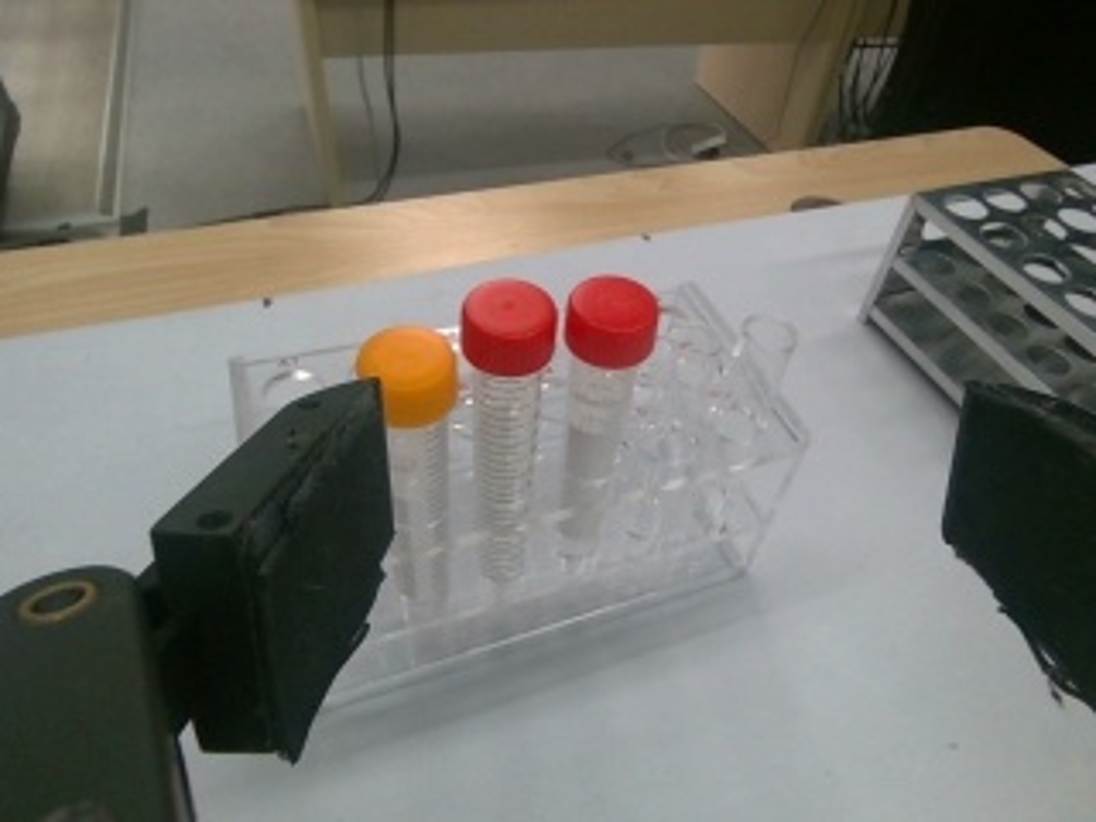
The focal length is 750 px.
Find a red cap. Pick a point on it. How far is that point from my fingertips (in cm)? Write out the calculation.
Where the fingertips would meet: pixel (658, 424), depth ≈ 11.2 cm
Red cap: pixel (508, 309), depth ≈ 15.9 cm
Ahead = object depth - fingertip depth = 15.9 - 11.2 = 4.7 cm
Right of the fingertips ≈ -2.8 cm
Down from the fingertips ≈ -2.4 cm
Straight-line distance = √(ahead² + right² + down²) = √(4.7² + (-2.8)² + (-2.4)²) = 6.0 cm
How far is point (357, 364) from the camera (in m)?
0.154
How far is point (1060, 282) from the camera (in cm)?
29.2
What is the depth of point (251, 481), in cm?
7.2
